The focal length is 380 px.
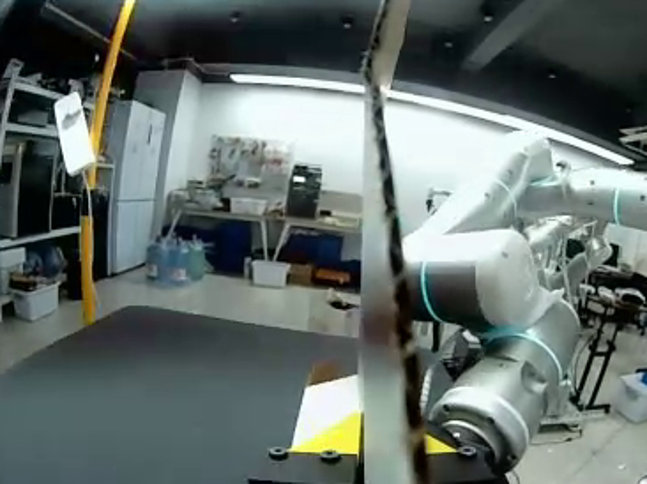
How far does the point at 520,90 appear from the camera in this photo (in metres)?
4.23

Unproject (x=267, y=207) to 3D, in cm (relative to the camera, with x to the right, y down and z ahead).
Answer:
(-69.0, -43.0, 458.1)

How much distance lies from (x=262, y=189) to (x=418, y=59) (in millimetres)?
2670

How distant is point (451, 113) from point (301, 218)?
2.48 metres

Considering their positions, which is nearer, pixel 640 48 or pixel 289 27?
pixel 640 48

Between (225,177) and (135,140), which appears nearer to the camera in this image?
(135,140)

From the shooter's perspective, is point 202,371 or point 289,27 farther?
point 289,27

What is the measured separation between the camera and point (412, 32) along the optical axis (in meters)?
3.99

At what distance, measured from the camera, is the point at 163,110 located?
449.4cm

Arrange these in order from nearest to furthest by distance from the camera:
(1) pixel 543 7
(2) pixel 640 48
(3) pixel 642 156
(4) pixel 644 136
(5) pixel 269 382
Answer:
(5) pixel 269 382 → (1) pixel 543 7 → (2) pixel 640 48 → (4) pixel 644 136 → (3) pixel 642 156

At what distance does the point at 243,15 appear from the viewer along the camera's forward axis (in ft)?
12.76

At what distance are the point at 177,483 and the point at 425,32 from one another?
4.76m

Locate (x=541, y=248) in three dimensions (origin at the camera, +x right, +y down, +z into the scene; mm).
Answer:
(880, 9, 1334)

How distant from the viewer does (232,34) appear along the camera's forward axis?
4.43 m

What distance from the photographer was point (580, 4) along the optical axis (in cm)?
228.7

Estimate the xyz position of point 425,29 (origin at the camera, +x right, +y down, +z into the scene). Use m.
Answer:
(1.103, -2.571, 3.815)

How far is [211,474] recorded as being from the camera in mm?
299

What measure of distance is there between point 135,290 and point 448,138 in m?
4.19

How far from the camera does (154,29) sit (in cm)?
408.5

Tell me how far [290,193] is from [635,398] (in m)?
4.04

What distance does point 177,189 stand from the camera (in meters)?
4.68

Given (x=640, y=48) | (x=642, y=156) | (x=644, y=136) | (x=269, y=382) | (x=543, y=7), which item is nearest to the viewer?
(x=269, y=382)

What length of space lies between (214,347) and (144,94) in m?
5.08
